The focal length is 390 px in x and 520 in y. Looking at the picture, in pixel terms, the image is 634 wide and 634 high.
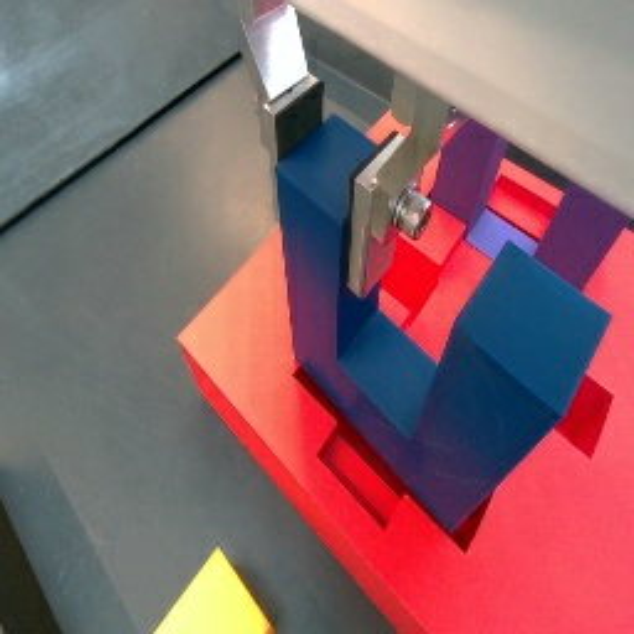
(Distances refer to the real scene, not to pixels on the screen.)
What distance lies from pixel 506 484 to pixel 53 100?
424 millimetres

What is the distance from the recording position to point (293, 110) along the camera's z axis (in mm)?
130

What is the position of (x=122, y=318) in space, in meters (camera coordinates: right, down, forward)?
(-0.143, 0.001, 0.294)

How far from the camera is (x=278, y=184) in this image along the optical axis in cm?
13.8

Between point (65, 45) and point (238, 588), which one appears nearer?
point (238, 588)

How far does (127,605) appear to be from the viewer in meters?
0.21

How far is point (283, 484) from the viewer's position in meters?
0.22

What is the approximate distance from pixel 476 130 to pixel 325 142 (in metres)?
0.12

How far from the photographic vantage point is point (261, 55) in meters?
0.12

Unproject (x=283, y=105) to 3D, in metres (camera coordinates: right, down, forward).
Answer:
(-0.009, -0.053, 0.128)

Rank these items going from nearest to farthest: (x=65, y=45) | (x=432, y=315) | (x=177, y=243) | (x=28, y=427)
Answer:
(x=432, y=315) → (x=28, y=427) → (x=177, y=243) → (x=65, y=45)

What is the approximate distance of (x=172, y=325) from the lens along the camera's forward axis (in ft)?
0.95

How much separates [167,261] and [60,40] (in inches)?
7.80

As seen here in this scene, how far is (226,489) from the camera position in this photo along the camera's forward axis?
0.24m

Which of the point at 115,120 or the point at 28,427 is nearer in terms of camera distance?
the point at 28,427

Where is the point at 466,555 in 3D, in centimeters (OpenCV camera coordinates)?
(6.9, 7.9, 16.8)

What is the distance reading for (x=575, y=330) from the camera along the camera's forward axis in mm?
103

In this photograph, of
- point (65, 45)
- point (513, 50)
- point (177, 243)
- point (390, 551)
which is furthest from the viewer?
point (65, 45)

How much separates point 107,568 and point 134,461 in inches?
1.85

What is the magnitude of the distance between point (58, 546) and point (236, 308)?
0.487ft

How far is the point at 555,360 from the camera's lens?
10.0cm

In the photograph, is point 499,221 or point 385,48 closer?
point 385,48

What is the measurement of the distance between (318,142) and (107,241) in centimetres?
25.8
